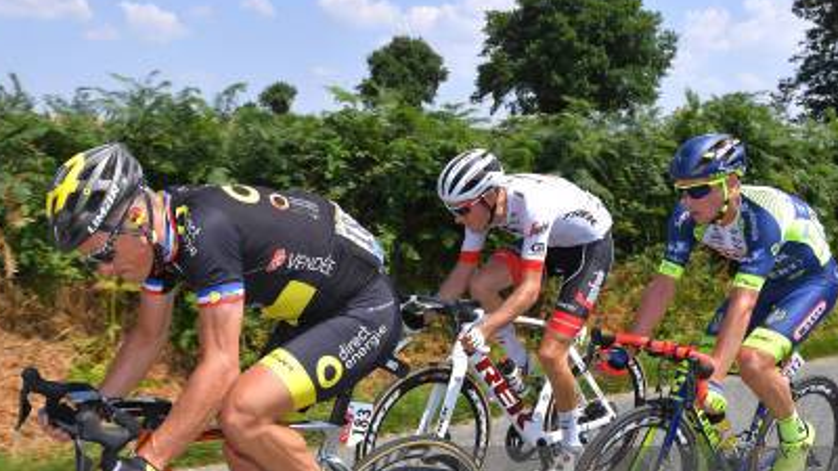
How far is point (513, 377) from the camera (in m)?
5.594
